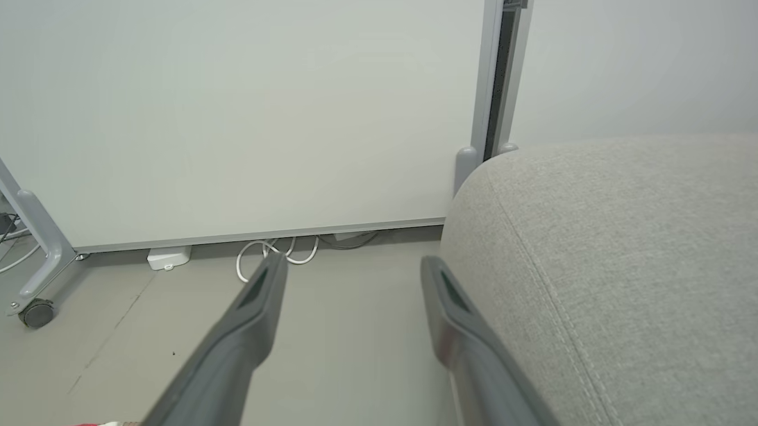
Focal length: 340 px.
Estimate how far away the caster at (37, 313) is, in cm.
69.0
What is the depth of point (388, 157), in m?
0.681
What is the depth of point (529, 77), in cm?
58.9
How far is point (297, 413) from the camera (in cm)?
52.5
